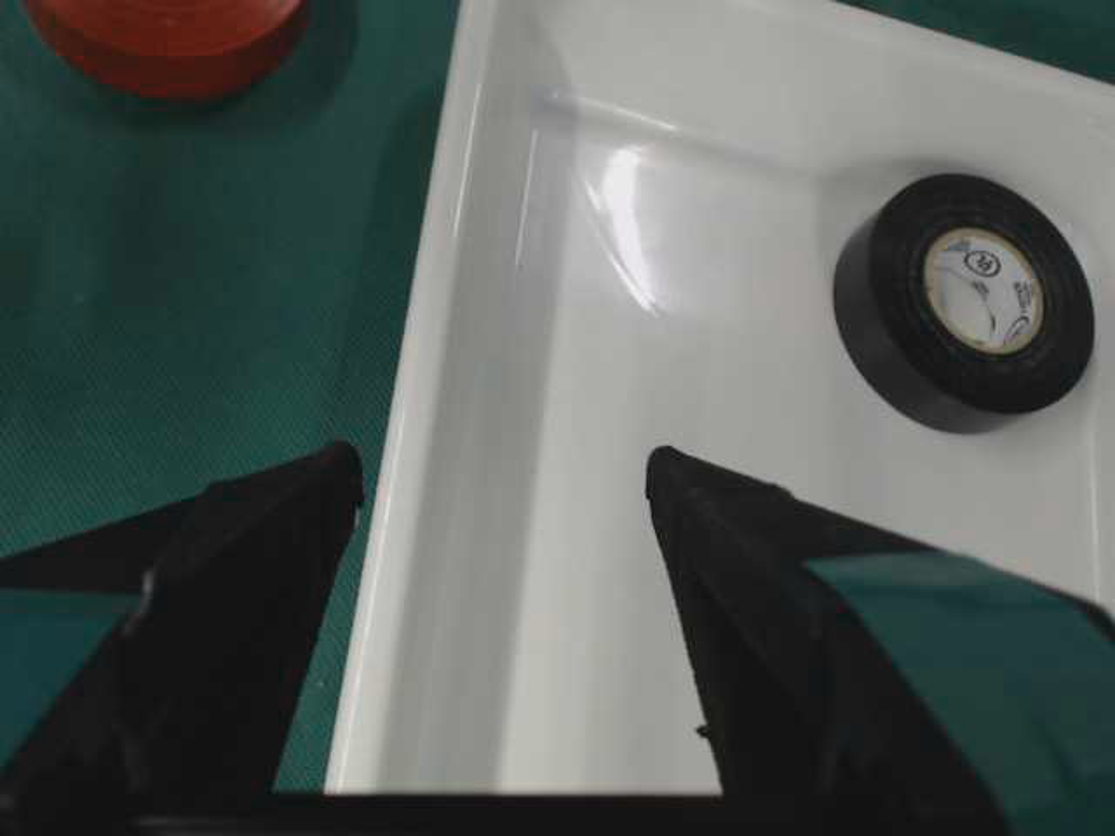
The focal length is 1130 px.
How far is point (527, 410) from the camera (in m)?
0.283
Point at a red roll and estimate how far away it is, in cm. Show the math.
Location: (166, 33)
Endpoints: (54, 49), (290, 49)
Size in pixels = 290 - 54 = 236 px
Real size ≈ 5.7 cm
Depth = focal length * real size / size in pixels = 1130 * 5.7 / 236 = 27.3 cm
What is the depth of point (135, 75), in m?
0.276
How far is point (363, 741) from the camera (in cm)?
21.2
